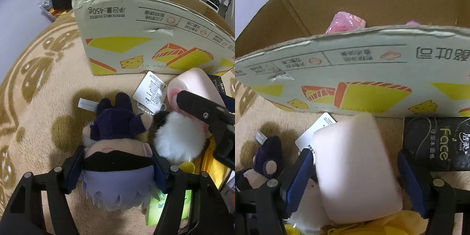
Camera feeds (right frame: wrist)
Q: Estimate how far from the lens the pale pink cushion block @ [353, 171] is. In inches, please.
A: Looks like 3.8 inches.
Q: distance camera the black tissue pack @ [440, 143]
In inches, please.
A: It's about 4.5 inches away.
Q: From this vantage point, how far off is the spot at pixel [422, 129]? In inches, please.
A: Close to 4.9 inches.
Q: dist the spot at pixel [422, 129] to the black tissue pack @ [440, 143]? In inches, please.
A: Roughly 0.8 inches.
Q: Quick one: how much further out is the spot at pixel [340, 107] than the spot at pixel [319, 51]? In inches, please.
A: 3.0 inches behind.
